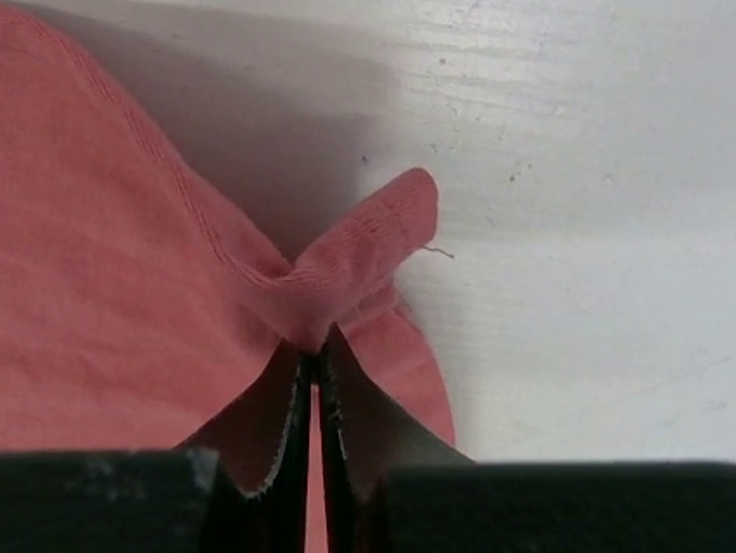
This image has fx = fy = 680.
**Estimate the distance that separates the surface at (125, 263) and the surface at (576, 206). Measure in m. Roughly is fine.**
Best guess: 0.11 m.

**How far would I have to move to get from the surface at (565, 75) to the surface at (705, 258) in a straight line in m? Roughly is fine.**
Close to 0.07 m.

**Work out how far the surface at (565, 75) is from the camera's viewpoint. Measure in m. Roughly is fine.**
It's roughly 0.14 m from the lens.

